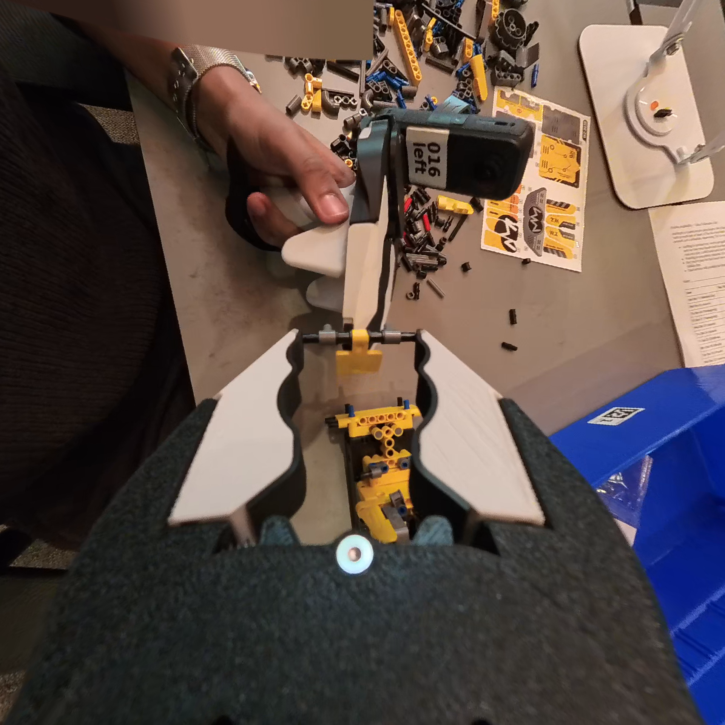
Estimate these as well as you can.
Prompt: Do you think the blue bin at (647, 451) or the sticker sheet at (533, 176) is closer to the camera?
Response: blue bin

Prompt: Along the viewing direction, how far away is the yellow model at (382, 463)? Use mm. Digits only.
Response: 231

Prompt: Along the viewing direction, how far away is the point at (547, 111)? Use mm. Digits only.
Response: 348

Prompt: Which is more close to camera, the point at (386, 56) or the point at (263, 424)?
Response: point at (263, 424)

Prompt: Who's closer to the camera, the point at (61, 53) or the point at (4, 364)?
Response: point at (4, 364)

